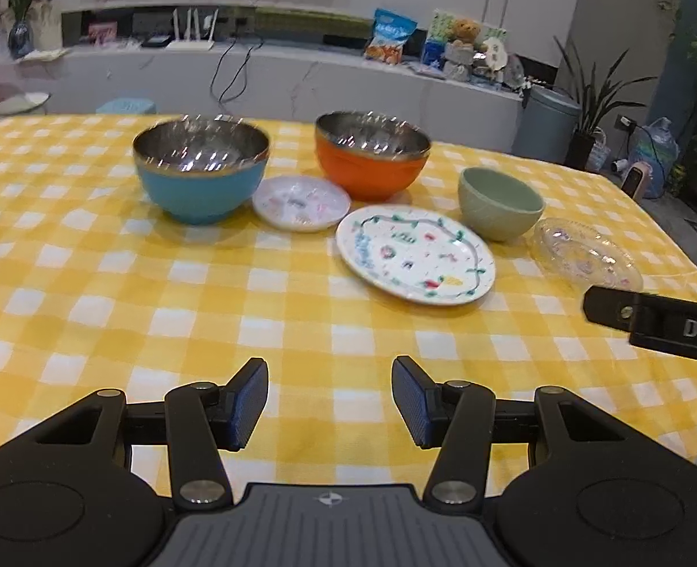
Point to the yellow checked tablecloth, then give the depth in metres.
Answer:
(41, 295), 0.265 metres

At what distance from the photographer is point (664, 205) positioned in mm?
1973

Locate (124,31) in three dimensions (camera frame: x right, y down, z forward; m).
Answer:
(-1.041, -1.178, 1.558)

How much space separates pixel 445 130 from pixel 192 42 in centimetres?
117.7

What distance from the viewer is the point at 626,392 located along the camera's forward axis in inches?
11.63

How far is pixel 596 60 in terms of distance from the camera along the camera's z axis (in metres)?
1.74

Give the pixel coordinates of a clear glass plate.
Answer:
(583, 255)

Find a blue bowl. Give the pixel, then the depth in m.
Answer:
(201, 174), 0.313 m

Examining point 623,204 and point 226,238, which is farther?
point 623,204

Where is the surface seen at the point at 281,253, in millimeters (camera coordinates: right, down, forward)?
(-57, -26, 359)

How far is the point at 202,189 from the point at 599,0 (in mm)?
2287

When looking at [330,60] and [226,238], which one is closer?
[226,238]

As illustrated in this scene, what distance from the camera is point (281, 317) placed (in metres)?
0.30

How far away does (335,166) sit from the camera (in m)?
0.42

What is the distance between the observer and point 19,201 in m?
0.35

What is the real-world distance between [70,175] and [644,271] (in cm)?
71.4

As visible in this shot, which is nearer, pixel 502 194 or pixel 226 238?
pixel 226 238

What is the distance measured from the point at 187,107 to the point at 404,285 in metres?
1.62

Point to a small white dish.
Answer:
[302,203]

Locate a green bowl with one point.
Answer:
(501, 204)

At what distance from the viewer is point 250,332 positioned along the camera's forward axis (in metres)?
0.28

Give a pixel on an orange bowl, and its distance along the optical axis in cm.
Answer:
(372, 163), 39.9 cm

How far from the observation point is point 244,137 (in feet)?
1.29
